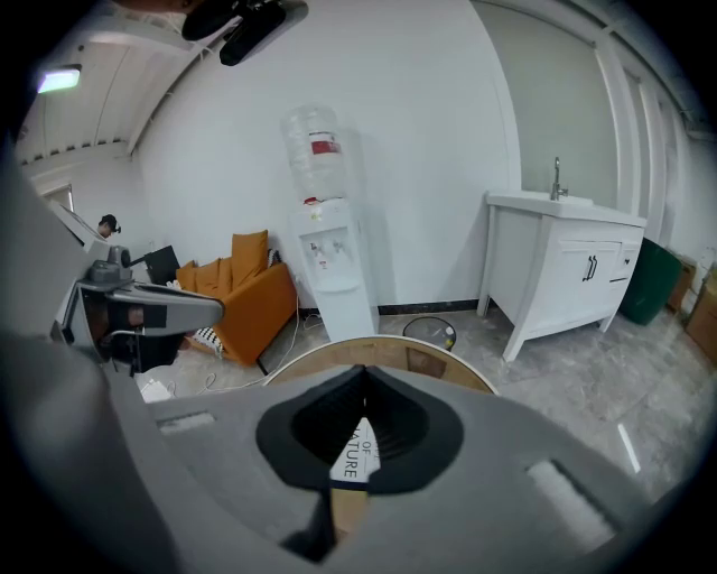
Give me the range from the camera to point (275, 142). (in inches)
32.7
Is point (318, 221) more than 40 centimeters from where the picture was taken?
Yes
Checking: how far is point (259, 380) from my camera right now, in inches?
35.3
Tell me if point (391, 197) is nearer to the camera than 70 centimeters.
No
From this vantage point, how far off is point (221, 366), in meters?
1.016
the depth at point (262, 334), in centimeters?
96.5
